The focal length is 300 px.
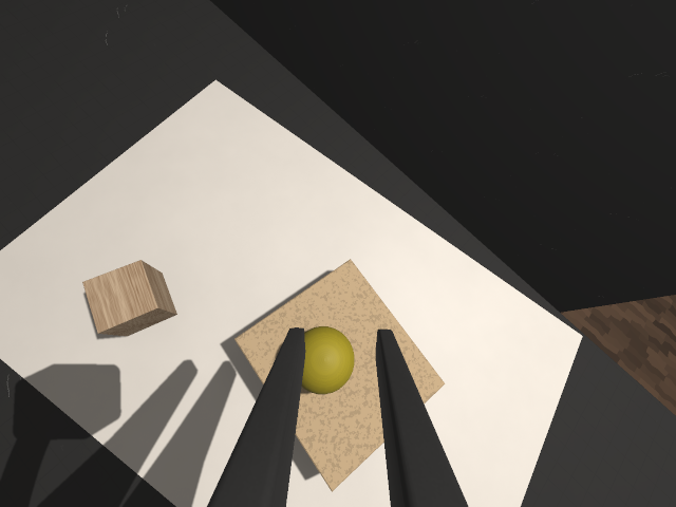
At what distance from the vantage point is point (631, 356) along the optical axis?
1.200m

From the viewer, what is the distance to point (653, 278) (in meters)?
0.544

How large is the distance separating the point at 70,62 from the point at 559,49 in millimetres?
603

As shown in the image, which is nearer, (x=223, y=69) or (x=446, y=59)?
(x=223, y=69)

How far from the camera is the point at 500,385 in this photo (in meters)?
0.276

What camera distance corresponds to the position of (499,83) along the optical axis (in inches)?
20.00

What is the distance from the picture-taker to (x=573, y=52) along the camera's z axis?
41.5 centimetres

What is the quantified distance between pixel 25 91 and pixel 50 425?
1.024 feet

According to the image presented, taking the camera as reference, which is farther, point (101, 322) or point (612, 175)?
point (612, 175)

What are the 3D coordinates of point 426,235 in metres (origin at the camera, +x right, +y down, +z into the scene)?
(0.091, -0.019, 0.313)

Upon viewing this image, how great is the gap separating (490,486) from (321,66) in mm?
871

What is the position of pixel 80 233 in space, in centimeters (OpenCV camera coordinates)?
(-22.5, -1.7, 26.6)

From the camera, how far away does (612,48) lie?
0.385m

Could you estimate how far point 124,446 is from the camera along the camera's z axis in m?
0.223

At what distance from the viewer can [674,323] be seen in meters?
1.275

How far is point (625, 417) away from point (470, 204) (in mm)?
531

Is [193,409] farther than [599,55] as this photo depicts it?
No

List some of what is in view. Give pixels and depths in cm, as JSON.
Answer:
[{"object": "box", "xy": [355, 407], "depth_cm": 21.7}, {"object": "ball", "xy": [326, 360], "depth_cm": 18.3}, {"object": "cube", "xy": [129, 299], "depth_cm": 21.8}]
